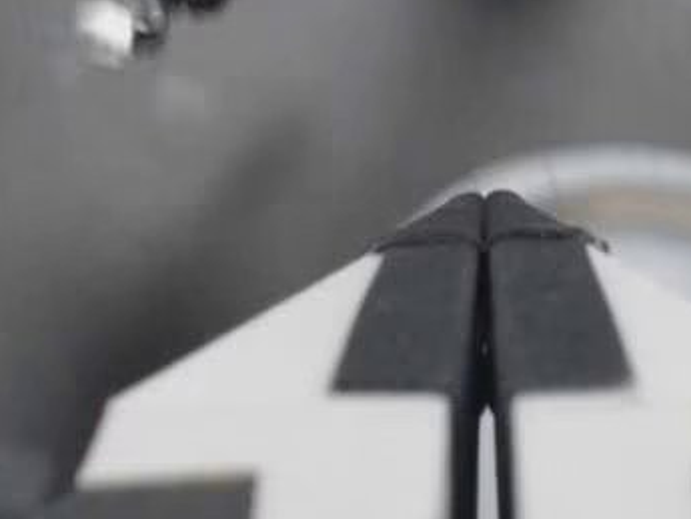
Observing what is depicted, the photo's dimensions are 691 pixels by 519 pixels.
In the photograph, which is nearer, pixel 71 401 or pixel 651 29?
pixel 71 401

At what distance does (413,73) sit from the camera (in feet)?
1.73

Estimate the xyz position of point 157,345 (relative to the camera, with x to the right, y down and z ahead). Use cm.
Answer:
(-5.9, 2.7, 41.8)

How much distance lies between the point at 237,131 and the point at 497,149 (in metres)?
0.10

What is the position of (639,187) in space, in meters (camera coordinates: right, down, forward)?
(0.113, -0.028, 0.486)

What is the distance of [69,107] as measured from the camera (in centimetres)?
47.9

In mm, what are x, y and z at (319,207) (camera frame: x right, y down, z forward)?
(-9, -19, 468)

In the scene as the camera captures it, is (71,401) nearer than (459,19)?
Yes

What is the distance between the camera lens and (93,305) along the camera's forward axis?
0.42 meters

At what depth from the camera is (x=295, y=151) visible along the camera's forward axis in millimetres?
485

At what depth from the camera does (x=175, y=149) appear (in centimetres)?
47.5

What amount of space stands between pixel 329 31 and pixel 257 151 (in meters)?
0.08

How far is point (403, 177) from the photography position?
487mm

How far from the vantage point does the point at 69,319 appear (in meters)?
0.42

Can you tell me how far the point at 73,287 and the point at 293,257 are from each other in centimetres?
7.4

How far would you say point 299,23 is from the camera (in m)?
0.54

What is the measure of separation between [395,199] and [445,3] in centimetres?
12.9

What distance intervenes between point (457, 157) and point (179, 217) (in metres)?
0.11

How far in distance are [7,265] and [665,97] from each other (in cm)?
28.6

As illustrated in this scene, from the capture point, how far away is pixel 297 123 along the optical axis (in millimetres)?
495
